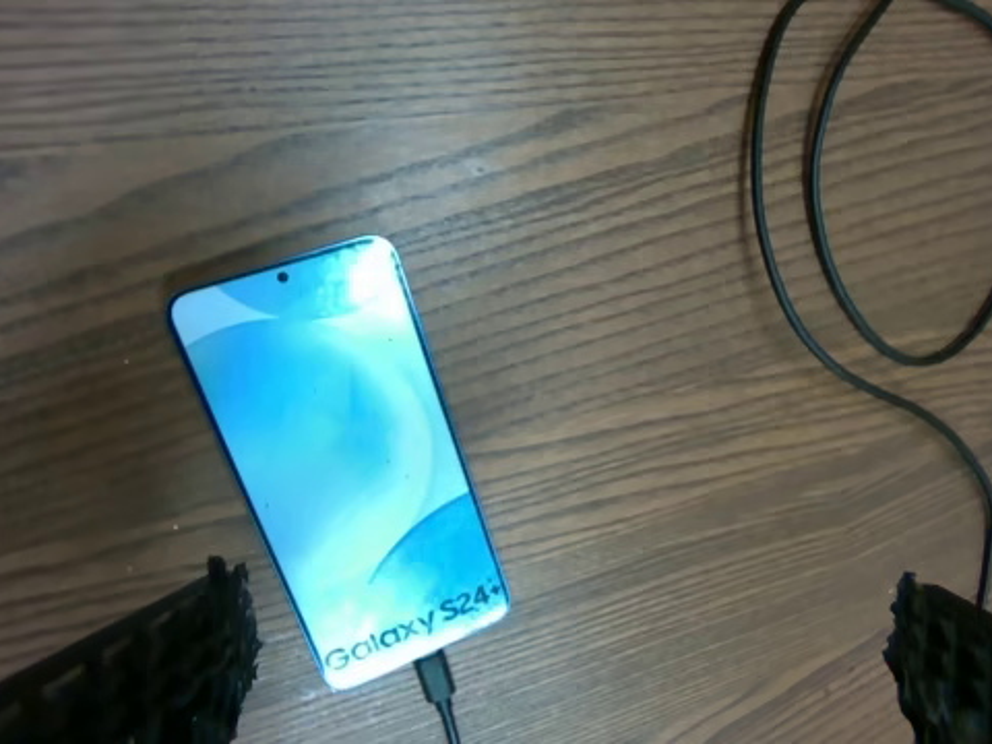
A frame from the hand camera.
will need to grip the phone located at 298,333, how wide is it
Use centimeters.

Approx. 7.3 centimeters.

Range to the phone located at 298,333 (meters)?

Approx. 0.224 meters.

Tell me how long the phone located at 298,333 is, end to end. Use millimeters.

Approx. 155 millimeters.

